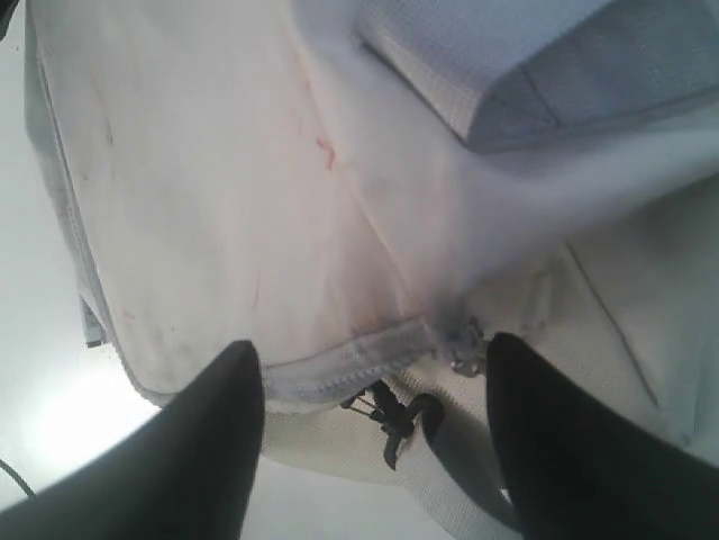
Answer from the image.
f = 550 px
> closest to cam between point (258, 344) and point (363, 19)?
point (363, 19)
> Kindly provide the distance between point (411, 87) and point (400, 305). Give it in centimeters.
4.7
> how far is it point (363, 19) to point (408, 331)
Give it in centimeters.
6.8
> Point (258, 344) is how far from point (106, 197)? Give it in centimeters.
12.5
> Identify the one closer to the camera: point (106, 197) or point (411, 87).
point (411, 87)
> What depth does the camera see point (552, 221) at? Give it in centimeters.
10.9
> For this image, determine the depth of point (400, 305). Give it in centimeters.
12.4
> What is the distance between the camera and point (408, 331)? Give it in centimeters.
12.4
